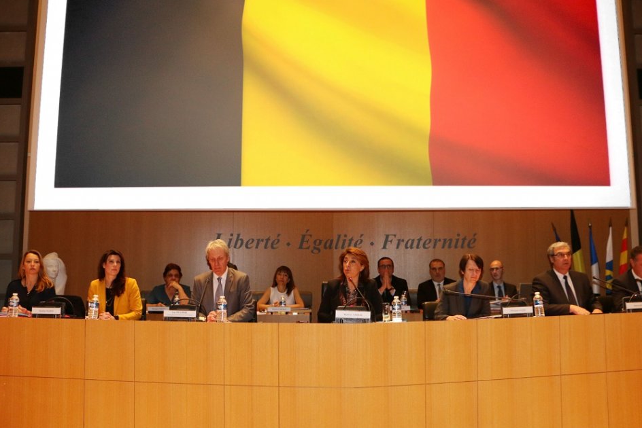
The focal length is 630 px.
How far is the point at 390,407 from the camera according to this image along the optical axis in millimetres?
3200

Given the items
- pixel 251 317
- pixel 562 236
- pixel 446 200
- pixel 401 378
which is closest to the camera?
pixel 401 378

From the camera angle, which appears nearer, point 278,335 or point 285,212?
point 278,335

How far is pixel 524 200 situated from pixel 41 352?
4434 millimetres

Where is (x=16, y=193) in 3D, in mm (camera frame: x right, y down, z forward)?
(-3205, -218, 6648)

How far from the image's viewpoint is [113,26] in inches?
249

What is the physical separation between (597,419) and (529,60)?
388 centimetres

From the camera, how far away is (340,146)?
6.13 metres

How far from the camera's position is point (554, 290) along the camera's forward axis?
4.23m

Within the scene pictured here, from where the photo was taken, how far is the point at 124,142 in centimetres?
617

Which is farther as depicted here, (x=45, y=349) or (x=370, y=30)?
(x=370, y=30)

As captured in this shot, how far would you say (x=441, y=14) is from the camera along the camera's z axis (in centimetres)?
622

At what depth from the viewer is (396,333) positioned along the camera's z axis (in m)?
3.26

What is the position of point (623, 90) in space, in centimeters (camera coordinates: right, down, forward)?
(311, -128, 650)

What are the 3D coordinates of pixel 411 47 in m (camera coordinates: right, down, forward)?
(0.89, -1.64, 6.18)

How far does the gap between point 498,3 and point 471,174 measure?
1.78 meters

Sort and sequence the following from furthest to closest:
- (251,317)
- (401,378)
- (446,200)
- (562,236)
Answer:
1. (562,236)
2. (446,200)
3. (251,317)
4. (401,378)

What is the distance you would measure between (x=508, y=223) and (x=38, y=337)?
5.20 m

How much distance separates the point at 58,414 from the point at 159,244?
3799mm

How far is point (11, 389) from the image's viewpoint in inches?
138

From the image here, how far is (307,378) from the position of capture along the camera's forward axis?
3.19 m

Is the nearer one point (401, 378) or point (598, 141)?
point (401, 378)

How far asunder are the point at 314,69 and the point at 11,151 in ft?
11.0
